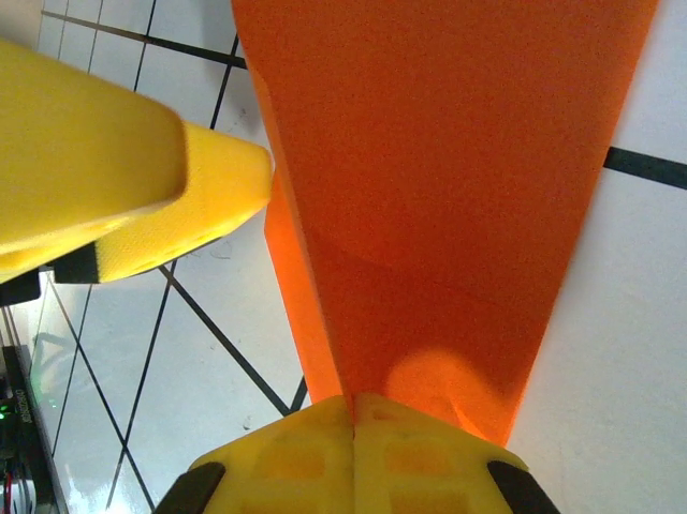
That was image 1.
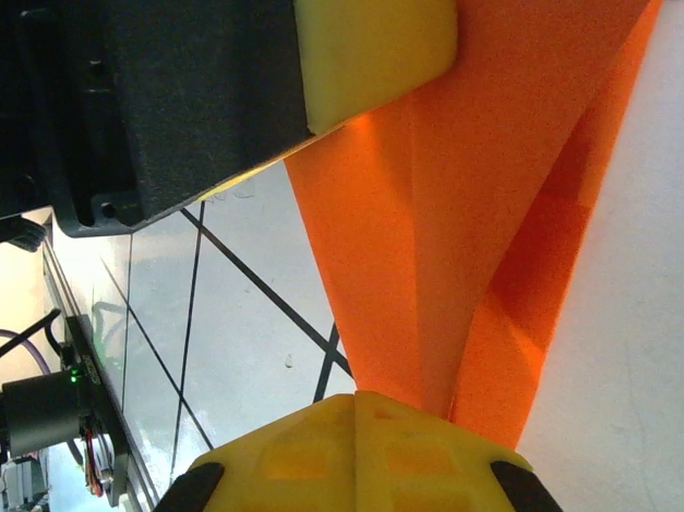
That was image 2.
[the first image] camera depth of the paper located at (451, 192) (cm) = 9.7
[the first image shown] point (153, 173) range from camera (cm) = 6.6
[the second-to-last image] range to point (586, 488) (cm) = 7.8
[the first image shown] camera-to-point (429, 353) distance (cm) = 9.9
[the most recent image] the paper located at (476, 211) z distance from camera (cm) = 8.9
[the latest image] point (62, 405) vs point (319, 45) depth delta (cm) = 29.5
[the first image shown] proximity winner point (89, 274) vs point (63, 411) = point (89, 274)
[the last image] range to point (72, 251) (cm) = 44.3
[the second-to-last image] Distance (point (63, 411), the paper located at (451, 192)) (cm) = 33.0
